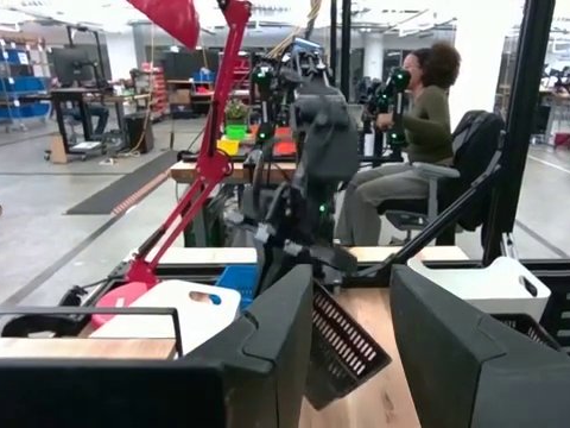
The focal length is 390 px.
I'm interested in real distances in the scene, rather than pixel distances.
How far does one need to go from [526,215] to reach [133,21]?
17.280ft

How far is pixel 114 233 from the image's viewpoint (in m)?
3.117

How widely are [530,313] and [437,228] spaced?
0.692 feet

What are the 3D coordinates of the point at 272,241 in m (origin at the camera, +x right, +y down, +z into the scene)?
(-0.013, 0.033, 0.453)

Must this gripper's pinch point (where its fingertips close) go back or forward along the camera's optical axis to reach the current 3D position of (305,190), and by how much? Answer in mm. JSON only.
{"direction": "forward", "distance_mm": 325}

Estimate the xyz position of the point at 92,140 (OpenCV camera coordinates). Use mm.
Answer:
(-2602, -992, 5479)

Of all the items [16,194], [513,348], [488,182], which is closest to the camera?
[513,348]

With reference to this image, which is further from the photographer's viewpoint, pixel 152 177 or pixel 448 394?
pixel 152 177

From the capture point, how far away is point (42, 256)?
2.763 meters

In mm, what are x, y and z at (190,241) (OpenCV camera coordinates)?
(-444, 133, 1886)

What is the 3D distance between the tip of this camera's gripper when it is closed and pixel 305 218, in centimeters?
33.6

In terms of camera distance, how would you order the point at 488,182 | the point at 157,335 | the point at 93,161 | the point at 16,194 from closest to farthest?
the point at 157,335
the point at 488,182
the point at 16,194
the point at 93,161

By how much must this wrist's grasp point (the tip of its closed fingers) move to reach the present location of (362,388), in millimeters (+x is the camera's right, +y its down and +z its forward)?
(84, 213, 396)

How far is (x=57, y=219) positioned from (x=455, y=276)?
11.604 ft

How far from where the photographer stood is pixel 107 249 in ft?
9.304

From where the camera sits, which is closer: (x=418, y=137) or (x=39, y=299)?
(x=418, y=137)

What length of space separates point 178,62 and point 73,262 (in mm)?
3726

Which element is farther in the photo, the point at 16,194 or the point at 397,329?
the point at 16,194

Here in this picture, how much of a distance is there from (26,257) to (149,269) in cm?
257.3

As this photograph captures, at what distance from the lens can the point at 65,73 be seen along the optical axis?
5131 mm

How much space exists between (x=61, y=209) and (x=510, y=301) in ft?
12.768

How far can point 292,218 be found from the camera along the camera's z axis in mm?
444

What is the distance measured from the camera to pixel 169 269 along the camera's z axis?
0.811m

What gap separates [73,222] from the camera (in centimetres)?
332.9

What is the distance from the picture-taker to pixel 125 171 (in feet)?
16.203

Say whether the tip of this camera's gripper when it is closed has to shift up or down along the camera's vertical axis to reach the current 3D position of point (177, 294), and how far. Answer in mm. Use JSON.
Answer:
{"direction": "down", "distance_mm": 106}

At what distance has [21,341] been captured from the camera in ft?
1.279
